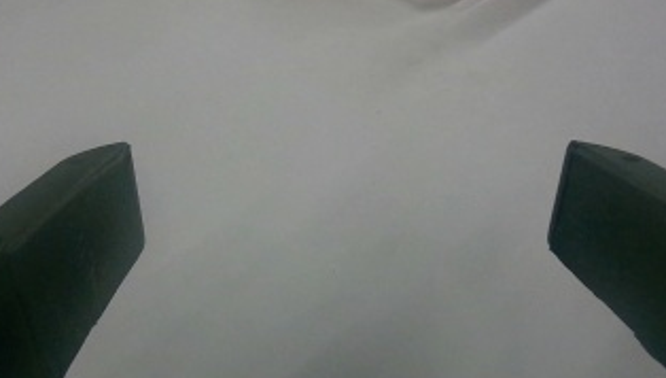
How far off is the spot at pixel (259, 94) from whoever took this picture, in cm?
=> 21.1 cm
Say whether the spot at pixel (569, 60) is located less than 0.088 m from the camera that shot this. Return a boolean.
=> false
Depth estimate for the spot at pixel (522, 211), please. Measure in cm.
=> 15.9 cm
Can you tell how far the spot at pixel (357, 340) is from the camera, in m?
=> 0.133 m
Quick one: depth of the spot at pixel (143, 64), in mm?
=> 235 mm
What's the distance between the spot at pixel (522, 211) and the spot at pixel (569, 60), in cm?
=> 9.6 cm
